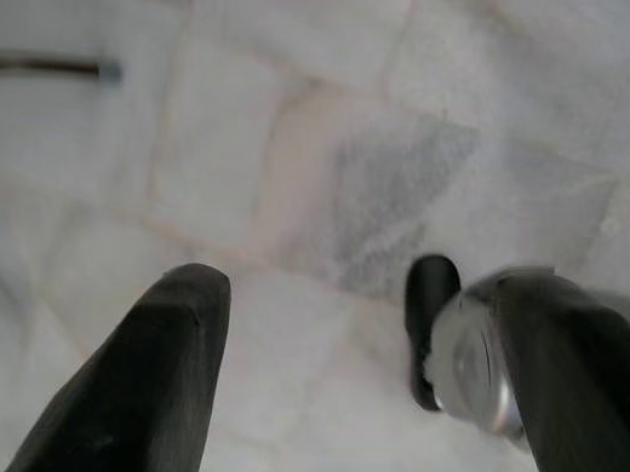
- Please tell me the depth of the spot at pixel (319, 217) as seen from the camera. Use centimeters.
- It's 63.5 cm away.
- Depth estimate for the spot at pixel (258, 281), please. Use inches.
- 25.2 in, roughly.
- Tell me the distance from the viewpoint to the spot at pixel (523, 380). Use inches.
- Looks like 3.4 in.
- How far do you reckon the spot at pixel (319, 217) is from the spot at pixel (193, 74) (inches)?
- About 9.8 in.
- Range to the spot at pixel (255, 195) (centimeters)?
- 64.4 cm from the camera.
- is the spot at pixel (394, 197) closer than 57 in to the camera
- Yes
